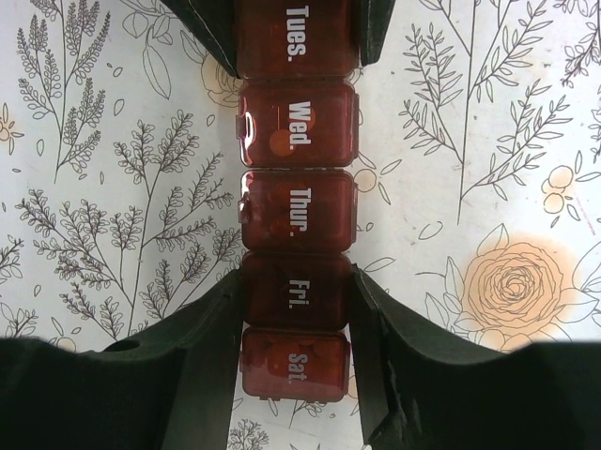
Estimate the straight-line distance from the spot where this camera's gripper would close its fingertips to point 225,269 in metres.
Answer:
0.030

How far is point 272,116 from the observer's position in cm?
12.1

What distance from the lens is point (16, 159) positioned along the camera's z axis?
0.149 meters

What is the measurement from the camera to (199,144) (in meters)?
0.146

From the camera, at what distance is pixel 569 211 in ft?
0.477

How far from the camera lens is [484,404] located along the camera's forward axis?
47 millimetres

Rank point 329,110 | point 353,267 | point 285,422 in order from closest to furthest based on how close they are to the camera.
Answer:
1. point 329,110
2. point 353,267
3. point 285,422

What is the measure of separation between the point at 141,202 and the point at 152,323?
0.052 m

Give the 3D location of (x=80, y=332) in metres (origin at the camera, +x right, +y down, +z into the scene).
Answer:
(-0.097, 0.045, 0.160)

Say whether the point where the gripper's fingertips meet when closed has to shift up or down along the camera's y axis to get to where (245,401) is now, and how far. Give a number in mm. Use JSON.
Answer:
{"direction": "down", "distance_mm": 58}

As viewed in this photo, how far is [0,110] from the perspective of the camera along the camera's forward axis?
0.146 metres

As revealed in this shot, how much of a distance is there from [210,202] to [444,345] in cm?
10.5

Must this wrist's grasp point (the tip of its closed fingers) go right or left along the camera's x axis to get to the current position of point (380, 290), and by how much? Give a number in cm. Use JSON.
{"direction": "right", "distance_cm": 2.7}

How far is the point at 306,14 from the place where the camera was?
113mm

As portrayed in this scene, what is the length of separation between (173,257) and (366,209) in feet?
0.269

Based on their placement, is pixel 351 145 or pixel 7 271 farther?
pixel 7 271

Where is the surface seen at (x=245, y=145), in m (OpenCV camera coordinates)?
(-0.019, -0.028, 0.125)

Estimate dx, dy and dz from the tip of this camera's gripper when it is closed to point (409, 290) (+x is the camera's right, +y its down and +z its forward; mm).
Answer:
(47, 6, 3)

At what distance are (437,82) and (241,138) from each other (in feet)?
0.254

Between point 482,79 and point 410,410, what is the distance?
0.411 feet

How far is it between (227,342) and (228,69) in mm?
89

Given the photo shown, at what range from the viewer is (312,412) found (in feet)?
0.534

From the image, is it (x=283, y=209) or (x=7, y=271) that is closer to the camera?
(x=283, y=209)

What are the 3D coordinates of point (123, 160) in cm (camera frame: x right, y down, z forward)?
(-7.1, -2.7, 14.7)

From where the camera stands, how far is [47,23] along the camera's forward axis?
0.140 m

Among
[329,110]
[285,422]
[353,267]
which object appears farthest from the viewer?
[285,422]
